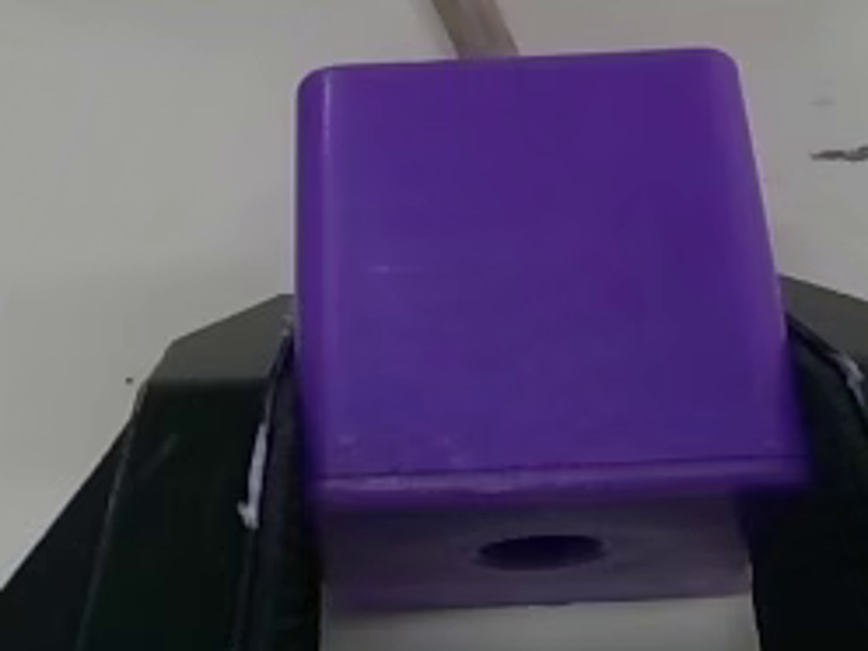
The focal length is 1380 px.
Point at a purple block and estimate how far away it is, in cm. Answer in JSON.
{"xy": [537, 222], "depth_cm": 8.3}
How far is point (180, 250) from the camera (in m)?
0.109
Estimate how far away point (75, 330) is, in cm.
10.7
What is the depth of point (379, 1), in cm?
11.8
